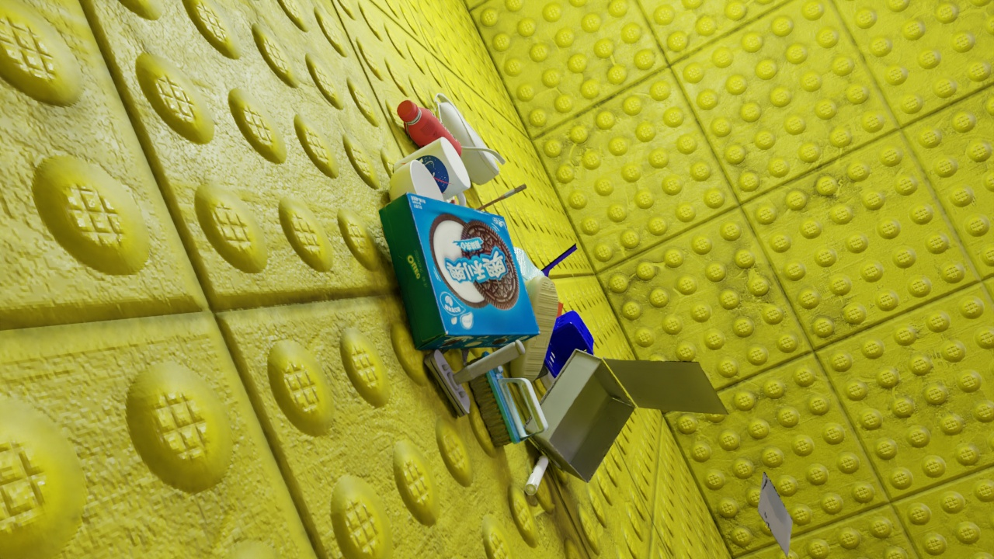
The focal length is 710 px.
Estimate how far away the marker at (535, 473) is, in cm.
107.1
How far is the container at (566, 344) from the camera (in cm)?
130.5
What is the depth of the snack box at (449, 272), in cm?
98.4
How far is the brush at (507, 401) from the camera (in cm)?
100.1
